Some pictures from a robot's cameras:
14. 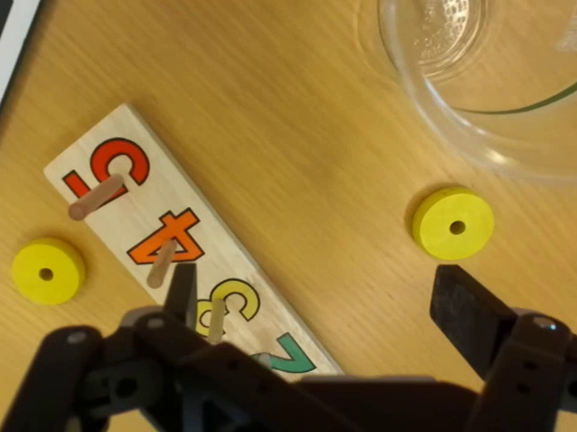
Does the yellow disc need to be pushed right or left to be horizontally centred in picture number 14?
right
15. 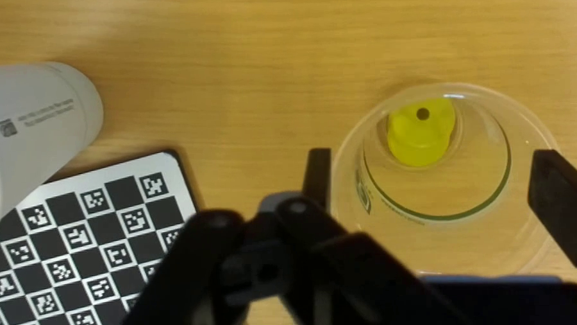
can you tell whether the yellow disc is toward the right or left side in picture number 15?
right
